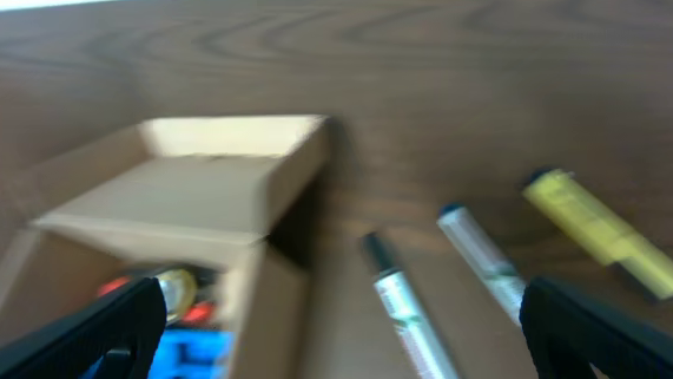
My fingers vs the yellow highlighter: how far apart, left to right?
right 0.188 m
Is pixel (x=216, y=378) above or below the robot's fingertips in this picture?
below
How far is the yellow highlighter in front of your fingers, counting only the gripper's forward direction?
approx. 0.176 m
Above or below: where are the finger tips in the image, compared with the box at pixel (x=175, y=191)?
below
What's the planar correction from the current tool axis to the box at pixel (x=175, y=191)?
left 0.132 m and down 0.075 m
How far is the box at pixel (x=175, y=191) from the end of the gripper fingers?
approx. 0.247 m
